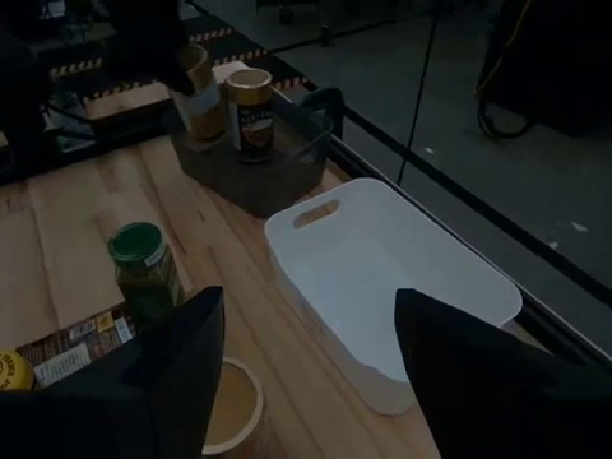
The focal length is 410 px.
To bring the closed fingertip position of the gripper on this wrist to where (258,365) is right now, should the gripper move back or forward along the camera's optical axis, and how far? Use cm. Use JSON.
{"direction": "forward", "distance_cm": 25.7}

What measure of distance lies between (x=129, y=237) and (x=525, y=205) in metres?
1.827

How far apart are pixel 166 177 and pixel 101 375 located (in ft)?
1.753

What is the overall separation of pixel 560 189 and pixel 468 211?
1.506 feet

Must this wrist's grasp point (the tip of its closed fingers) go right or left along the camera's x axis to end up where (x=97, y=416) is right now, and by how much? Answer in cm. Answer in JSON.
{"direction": "left", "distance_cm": 2.6}

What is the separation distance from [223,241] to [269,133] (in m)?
0.174

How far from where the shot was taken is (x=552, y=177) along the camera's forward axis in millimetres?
1942

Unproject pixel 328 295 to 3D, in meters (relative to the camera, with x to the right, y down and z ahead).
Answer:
(0.022, 0.066, 0.422)

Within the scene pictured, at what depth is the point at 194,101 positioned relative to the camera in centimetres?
48.6

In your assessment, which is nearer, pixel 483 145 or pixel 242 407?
pixel 242 407

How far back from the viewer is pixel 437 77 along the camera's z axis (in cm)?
265.8

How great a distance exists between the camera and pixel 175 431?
0.224 ft

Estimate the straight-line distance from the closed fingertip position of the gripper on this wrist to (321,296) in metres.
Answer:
0.314

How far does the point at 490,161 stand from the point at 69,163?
190.3cm

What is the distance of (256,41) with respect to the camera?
3.050m

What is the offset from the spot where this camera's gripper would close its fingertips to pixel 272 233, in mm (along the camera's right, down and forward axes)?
(-35, -15, 279)

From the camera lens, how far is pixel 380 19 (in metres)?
3.355

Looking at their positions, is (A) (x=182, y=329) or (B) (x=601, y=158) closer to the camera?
(A) (x=182, y=329)

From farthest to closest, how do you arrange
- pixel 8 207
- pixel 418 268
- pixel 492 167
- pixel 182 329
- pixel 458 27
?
pixel 458 27, pixel 492 167, pixel 8 207, pixel 418 268, pixel 182 329

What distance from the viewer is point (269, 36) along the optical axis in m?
3.107

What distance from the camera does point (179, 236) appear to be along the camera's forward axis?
18.86 inches

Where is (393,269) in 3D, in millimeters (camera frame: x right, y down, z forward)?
(92, 43, 447)

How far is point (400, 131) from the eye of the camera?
7.220ft

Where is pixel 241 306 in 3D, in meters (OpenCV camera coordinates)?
(-0.065, 0.077, 0.410)

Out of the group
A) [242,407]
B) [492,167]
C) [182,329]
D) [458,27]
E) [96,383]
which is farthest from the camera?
[458,27]

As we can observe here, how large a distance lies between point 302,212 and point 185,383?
1.112 ft

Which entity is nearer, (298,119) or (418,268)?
(418,268)
